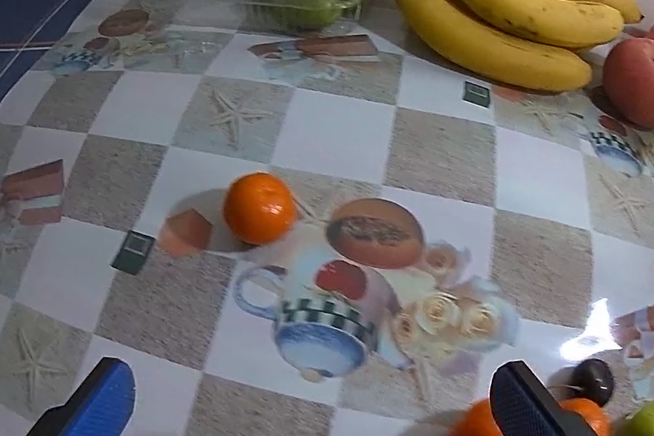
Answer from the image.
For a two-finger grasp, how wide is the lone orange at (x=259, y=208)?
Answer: roughly 3.6 centimeters
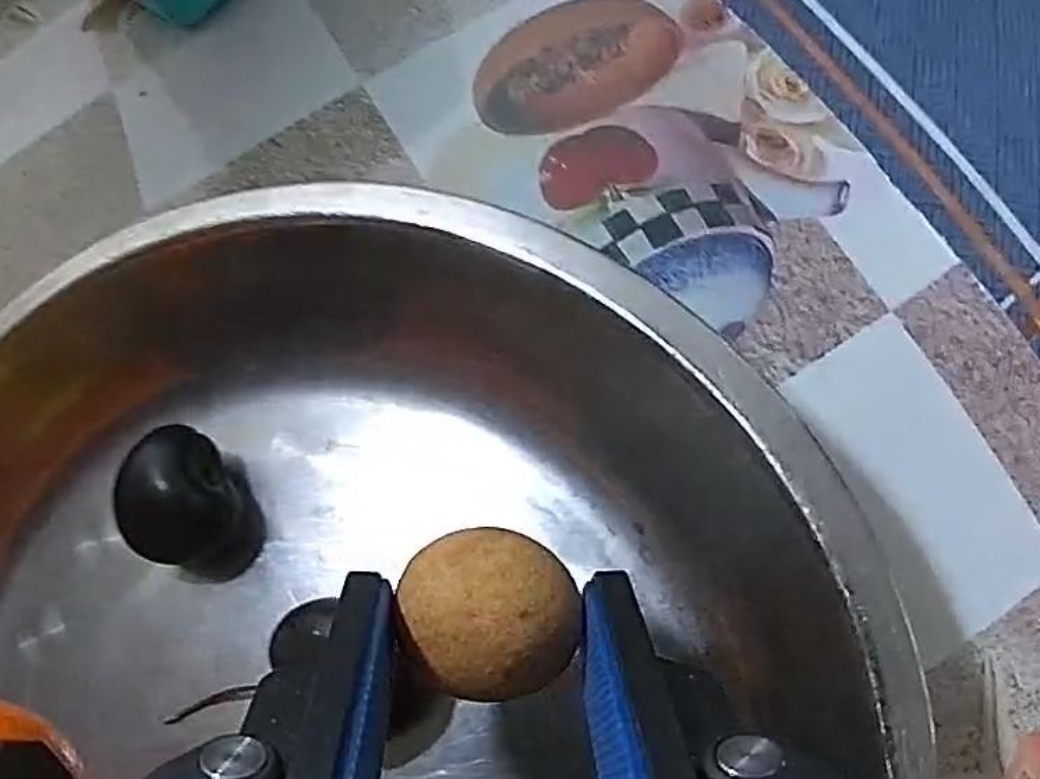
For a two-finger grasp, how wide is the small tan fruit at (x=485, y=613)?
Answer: roughly 2.5 centimeters
